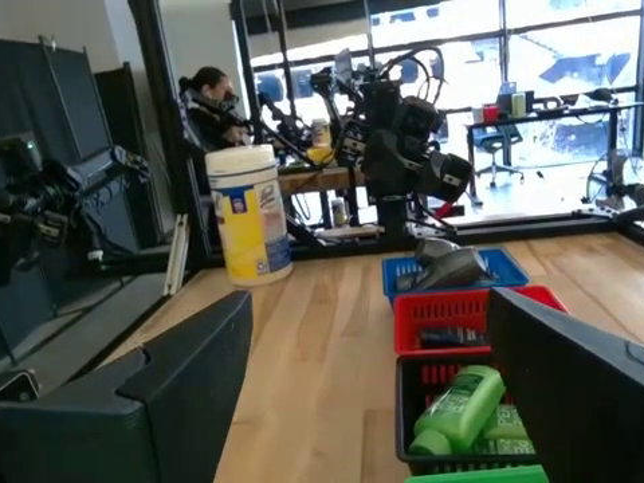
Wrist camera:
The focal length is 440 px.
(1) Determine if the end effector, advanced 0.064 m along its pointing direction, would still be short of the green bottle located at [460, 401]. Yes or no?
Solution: Yes
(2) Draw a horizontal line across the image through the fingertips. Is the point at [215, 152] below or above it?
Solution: Above
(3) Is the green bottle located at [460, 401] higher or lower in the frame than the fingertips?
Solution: Lower
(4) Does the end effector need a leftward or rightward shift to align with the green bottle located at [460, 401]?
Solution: right
